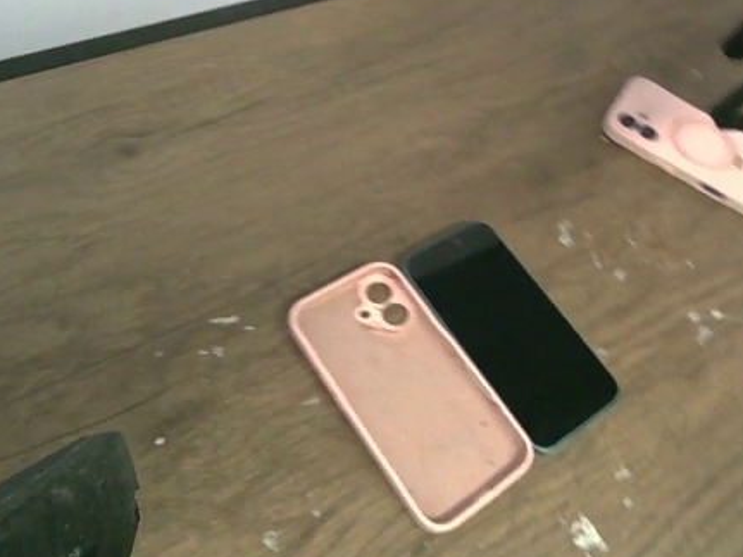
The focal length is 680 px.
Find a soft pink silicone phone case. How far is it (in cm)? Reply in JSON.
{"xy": [440, 435], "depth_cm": 37.6}
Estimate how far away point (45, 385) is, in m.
0.354
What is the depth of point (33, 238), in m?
0.400
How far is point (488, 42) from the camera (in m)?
0.582
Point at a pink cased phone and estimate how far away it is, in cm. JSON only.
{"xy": [726, 164], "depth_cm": 53.3}
